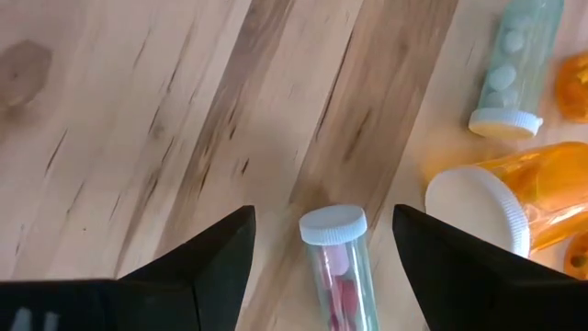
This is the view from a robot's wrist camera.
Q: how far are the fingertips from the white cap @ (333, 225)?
0.2 inches

